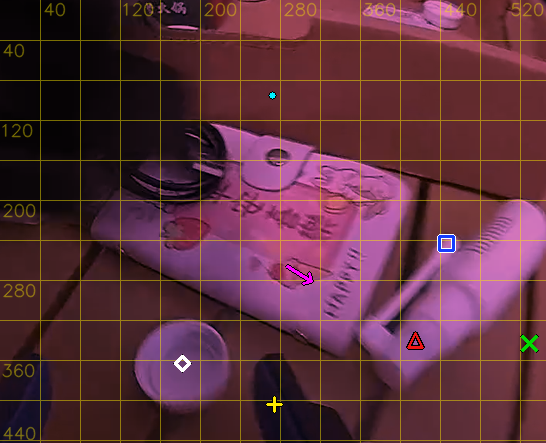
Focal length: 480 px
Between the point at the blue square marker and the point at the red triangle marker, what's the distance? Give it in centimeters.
Approximately 4.0 cm.
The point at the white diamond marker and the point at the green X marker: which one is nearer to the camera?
The point at the white diamond marker.
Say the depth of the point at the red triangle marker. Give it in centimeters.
Approximately 14.2 cm.
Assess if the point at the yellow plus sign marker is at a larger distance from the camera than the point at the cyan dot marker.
No.
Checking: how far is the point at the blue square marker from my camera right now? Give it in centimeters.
Approximately 16.4 cm.
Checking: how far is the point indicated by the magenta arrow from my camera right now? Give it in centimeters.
Approximately 15.2 cm.
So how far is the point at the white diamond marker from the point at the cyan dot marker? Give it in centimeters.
Approximately 11.3 cm.
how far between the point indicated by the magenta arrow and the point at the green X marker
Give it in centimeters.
Approximately 9.7 cm.
